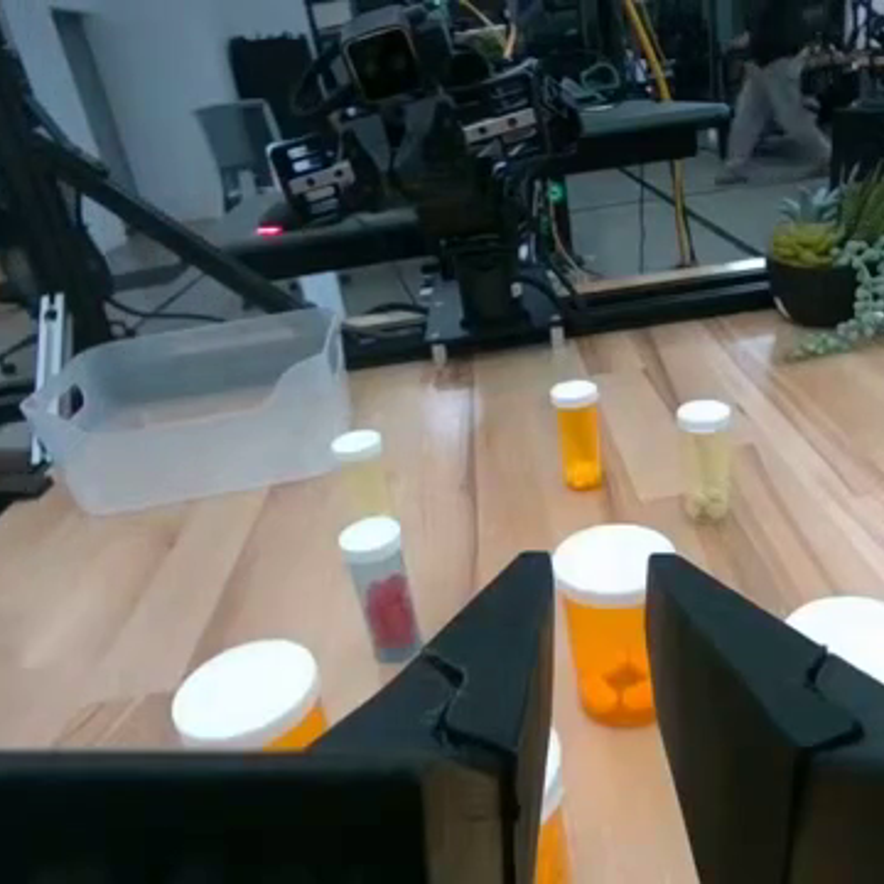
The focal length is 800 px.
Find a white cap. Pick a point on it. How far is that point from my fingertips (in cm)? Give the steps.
Where the fingertips would meet: at (605, 583), depth ≈ 10.9 cm
White cap: at (246, 698), depth ≈ 24.7 cm
Forward = object depth − fingertip depth = 24.7 − 10.9 = 13.8 cm
Right of the fingertips ≈ -9.8 cm
Down from the fingertips ≈ 6.0 cm
Distance = √(forward² + right² + down²) = √(13.8² + (-9.8)² + 6.0²) = 18.0 cm
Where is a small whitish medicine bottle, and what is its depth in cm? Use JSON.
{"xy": [703, 416], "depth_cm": 40.3}
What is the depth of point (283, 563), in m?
0.447
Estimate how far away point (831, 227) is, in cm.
67.7
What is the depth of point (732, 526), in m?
0.425
